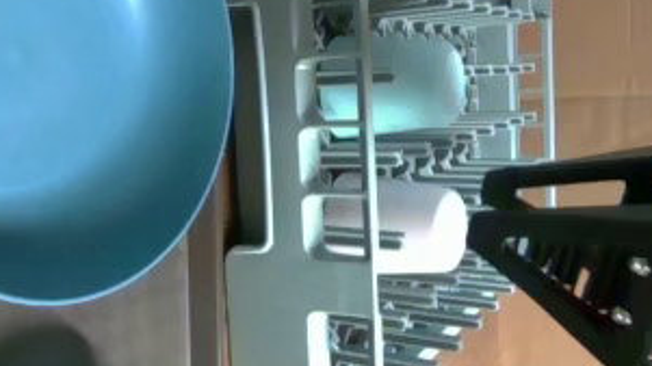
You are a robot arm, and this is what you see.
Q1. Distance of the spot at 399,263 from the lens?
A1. 48.2 cm

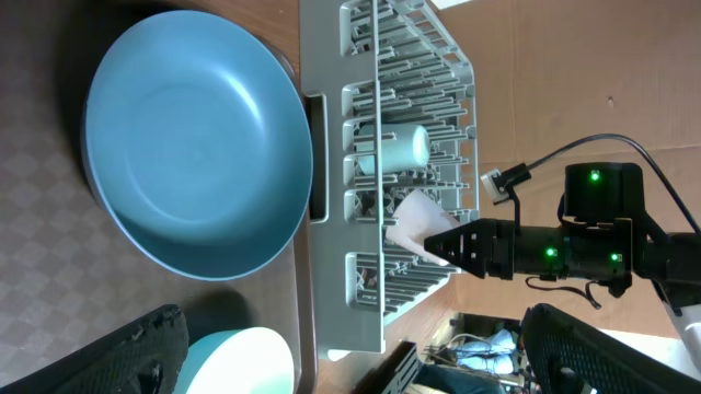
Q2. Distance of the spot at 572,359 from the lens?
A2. 7.3 cm

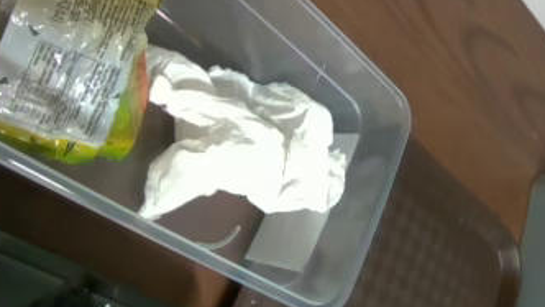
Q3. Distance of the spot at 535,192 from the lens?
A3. 55.9 cm

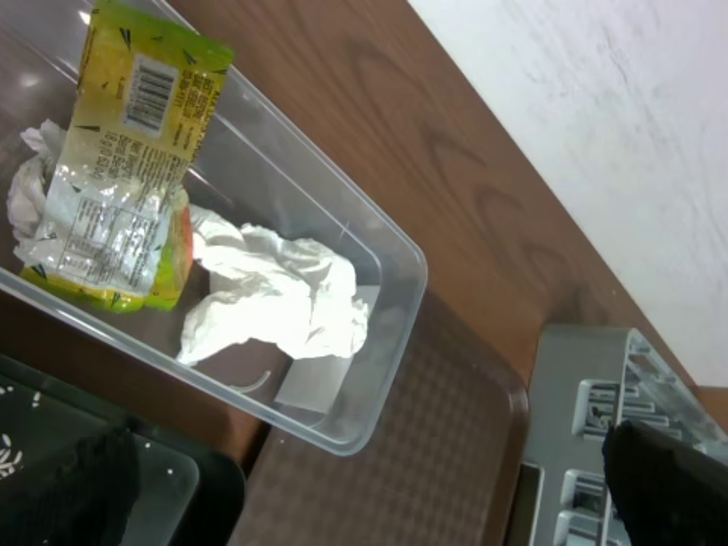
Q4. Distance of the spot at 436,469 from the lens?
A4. 44.5 cm

